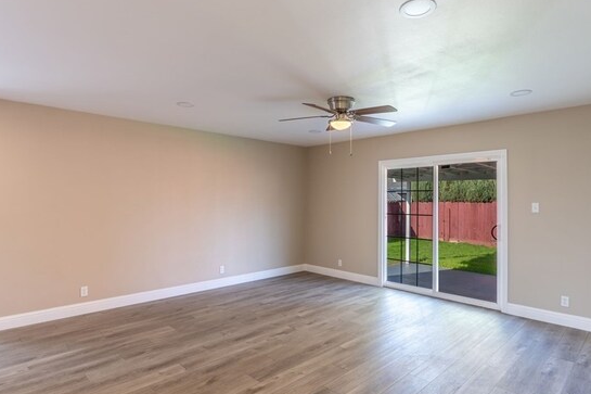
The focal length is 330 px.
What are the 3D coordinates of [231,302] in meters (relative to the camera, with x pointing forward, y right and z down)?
(4.91, -0.94, 1.56)

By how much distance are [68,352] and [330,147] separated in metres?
5.14

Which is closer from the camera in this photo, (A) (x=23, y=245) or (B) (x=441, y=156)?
(A) (x=23, y=245)

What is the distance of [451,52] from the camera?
2.53m

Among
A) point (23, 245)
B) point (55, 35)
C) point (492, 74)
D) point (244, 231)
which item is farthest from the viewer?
point (244, 231)

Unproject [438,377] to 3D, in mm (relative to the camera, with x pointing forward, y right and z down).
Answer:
(2769, 1225, 1539)

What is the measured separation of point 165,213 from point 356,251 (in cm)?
342

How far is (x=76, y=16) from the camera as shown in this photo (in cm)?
216

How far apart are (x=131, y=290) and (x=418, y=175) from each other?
15.7ft

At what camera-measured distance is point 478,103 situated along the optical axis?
3.82 metres

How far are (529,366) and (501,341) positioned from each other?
0.55 meters

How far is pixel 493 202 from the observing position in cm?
459

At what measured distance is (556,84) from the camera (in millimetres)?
3147

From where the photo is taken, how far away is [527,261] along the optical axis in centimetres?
420

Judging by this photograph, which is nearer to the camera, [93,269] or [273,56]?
[273,56]

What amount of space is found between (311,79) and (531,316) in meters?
4.05

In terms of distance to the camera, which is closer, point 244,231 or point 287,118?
point 287,118

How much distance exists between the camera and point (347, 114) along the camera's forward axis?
360cm

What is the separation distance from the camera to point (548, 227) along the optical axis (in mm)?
4048

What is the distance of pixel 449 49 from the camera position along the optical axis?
2481mm

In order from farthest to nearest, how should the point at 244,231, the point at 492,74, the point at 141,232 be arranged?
the point at 244,231 → the point at 141,232 → the point at 492,74

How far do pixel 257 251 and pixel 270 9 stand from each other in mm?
4867

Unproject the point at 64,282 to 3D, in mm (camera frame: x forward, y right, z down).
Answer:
(4324, -2952, 1098)
